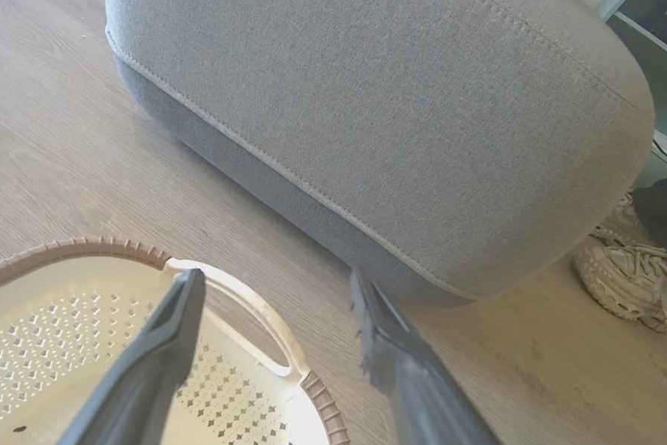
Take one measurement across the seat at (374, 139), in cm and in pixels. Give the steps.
Physical size ≈ 48.3 cm
Opposite edges: (178, 139), (651, 139)
Size in pixels = 651 - 178 = 473 px
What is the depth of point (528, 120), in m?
0.281
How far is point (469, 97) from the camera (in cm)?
29.1
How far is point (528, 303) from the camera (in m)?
0.646
